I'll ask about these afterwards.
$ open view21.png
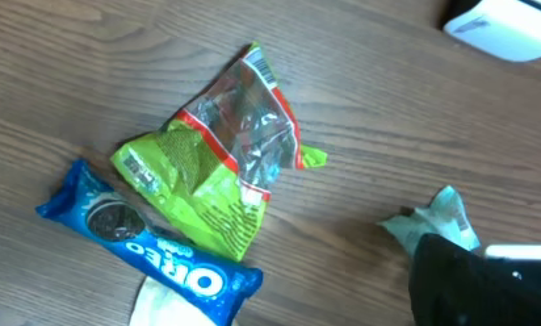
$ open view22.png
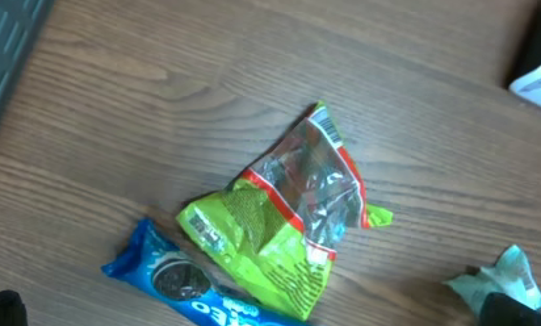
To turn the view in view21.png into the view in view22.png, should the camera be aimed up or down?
up

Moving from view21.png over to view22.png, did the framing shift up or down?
up

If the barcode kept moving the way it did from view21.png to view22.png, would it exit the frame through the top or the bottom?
the bottom

